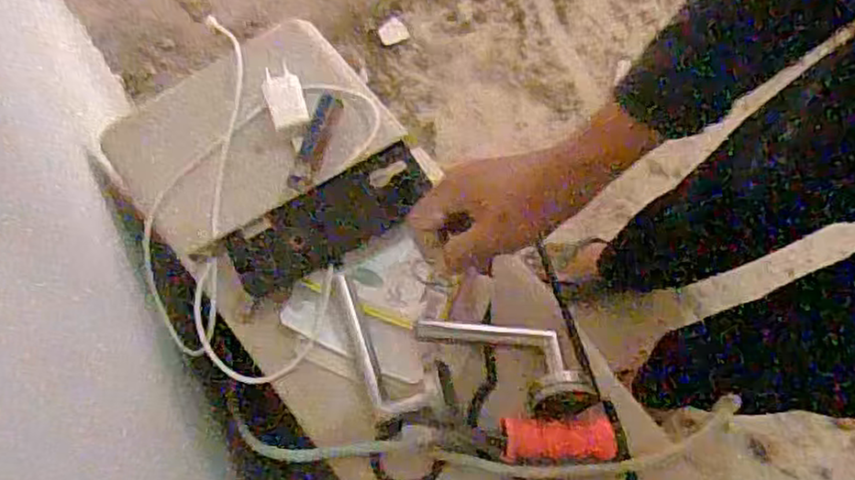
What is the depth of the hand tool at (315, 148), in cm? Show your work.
Opposite edges: (333, 93), (295, 191)
Real span across the view: about 9.5 cm
Span in the image = sqrt((333 - 295)^2 + (191 - 93)^2) = 105 px
Focal length: about 680 px
Distance from the camera = focal length * real span / span in the image = 680 * 9.5 / 105 = 61.5 cm
